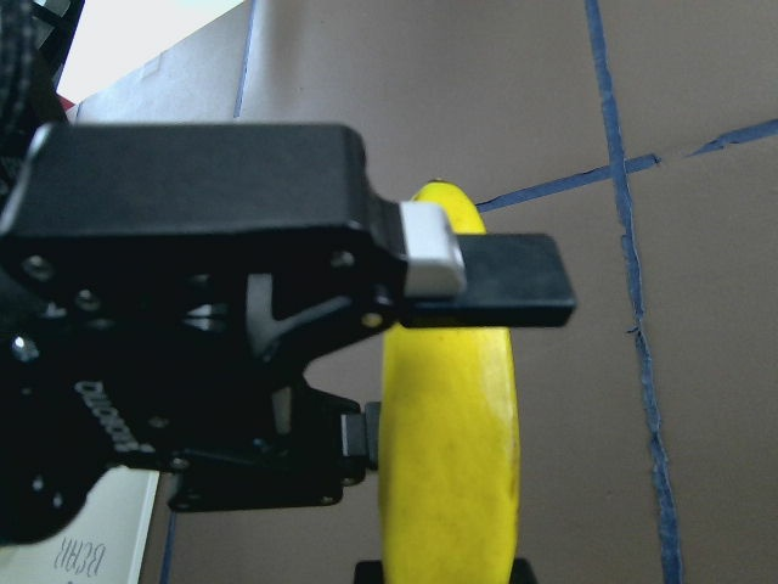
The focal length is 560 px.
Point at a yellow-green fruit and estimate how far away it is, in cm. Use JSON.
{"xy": [450, 413], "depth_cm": 12.3}
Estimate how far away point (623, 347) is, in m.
0.334
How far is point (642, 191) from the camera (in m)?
0.359
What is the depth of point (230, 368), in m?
0.121
